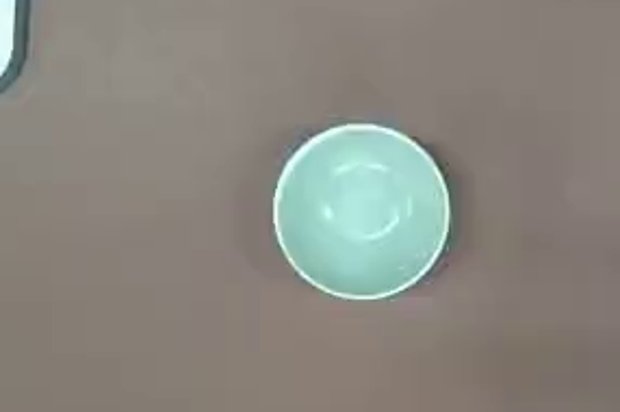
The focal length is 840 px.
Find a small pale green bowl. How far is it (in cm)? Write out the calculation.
Pixel: (363, 204)
Edges: (274, 211), (449, 211)
Apparent size = 449 − 274 = 175 px
Physical size ≈ 12.4 cm
Distance = focal length × physical size ÷ apparent size = 840 × 12.4 ÷ 175 = 59.5 cm
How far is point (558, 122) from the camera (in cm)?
62.2
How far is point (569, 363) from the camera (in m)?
0.646
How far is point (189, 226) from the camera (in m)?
0.636
